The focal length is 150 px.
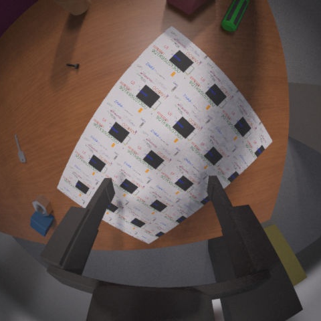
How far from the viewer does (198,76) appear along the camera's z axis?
14.7 centimetres

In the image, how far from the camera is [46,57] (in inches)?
5.00

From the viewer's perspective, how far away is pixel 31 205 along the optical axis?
244mm

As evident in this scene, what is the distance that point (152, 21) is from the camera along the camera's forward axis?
118mm

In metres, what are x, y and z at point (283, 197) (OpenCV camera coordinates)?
(1.591, 0.485, 1.411)

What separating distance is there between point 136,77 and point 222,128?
121 mm

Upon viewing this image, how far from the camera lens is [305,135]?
31.45 inches

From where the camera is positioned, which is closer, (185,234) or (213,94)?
(213,94)

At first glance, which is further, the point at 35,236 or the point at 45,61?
the point at 35,236

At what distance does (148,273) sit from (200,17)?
3.031 m

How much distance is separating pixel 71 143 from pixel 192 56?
192mm

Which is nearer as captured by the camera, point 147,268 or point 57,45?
point 57,45

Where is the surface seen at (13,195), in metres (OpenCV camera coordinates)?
(-0.371, 0.087, 0.237)

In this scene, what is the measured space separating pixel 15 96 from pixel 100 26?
17.7 centimetres

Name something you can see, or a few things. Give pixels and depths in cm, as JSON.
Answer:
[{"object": "key", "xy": [20, 152], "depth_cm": 18.4}, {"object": "bolt", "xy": [75, 65], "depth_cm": 13.3}, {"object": "screwdriver", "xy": [234, 15], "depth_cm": 9.4}, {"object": "nut", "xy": [44, 204], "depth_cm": 21.8}, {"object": "block", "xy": [41, 222], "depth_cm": 21.7}]

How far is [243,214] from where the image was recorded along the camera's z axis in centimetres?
8.5

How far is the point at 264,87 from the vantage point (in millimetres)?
146

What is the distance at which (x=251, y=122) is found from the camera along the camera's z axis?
168 mm
